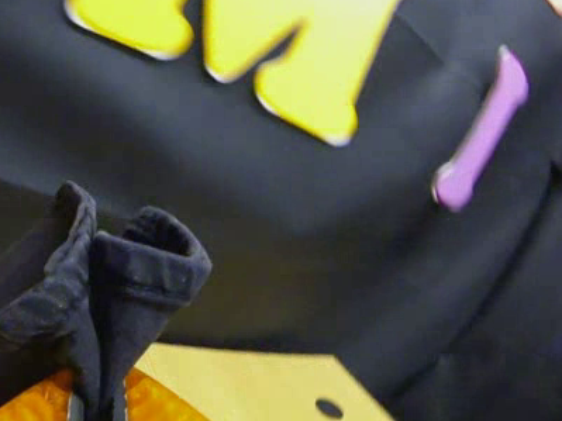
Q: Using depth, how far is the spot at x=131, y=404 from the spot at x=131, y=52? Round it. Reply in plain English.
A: Somewhere around 35 centimetres.
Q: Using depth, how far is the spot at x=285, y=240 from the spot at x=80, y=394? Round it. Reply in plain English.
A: Somewhere around 47 centimetres.
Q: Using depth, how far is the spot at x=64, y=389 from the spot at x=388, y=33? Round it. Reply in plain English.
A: Somewhere around 56 centimetres.
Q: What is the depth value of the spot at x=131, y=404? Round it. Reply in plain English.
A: It's 10 centimetres away.
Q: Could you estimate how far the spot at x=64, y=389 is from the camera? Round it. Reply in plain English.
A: About 11 centimetres from the camera.
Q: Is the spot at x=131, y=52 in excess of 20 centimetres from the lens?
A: yes
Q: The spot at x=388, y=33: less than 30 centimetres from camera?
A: no
